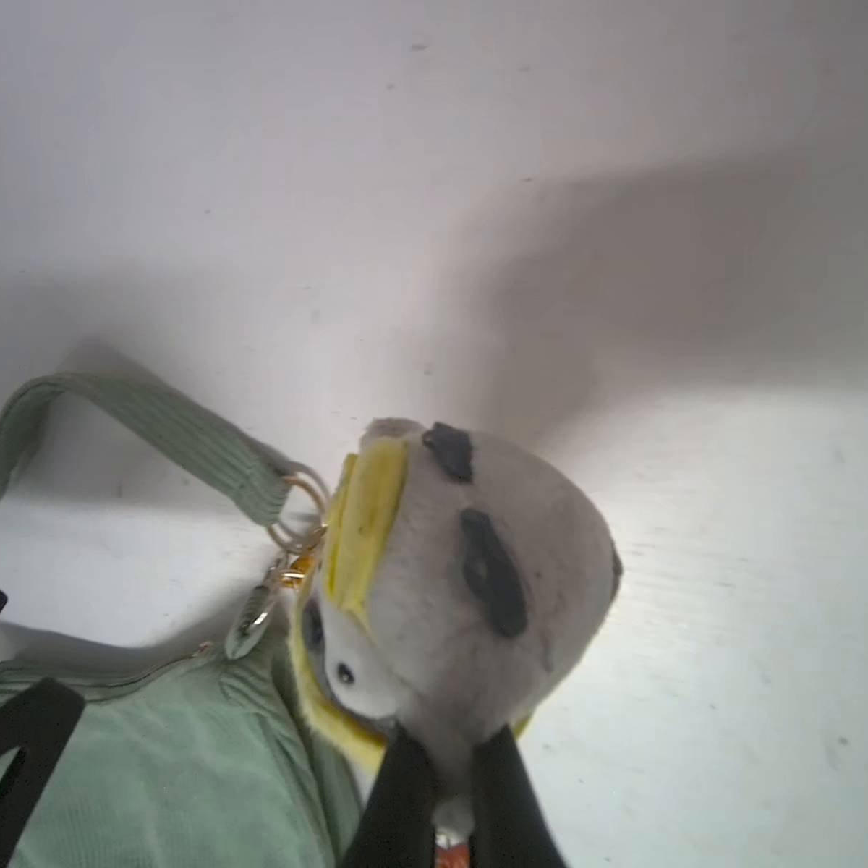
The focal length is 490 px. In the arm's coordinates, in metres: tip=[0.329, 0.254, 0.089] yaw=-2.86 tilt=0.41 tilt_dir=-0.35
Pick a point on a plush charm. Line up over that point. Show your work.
Plush charm: at (430, 661)
Where the gripper would land: (525, 540)
Offset right in the image ≈ 0.004 m
Offset up in the image ≈ 0.024 m (measured parallel to the ground, though from here the point appears below the landing spot)
Image right, in the arm's axes = (cos(yaw), sin(yaw)) = (cos(-2.86), sin(-2.86)) = (-0.961, -0.278)
Image up, in the arm's axes = (-sin(yaw), cos(yaw)) = (0.278, -0.961)
Move = offset right × image right + offset up × image up = 0.004 × (-0.961, -0.278) + 0.024 × (0.278, -0.961) = (0.003, -0.024) m
Goal = tip + move = (0.329, 0.254) + (0.003, -0.024) = (0.332, 0.230) m
Distance to move = √(0.003² + (-0.024)²) = 0.024 m
Already lined up (within 0.02 m)? 0.024 ≥ 0.02, so no
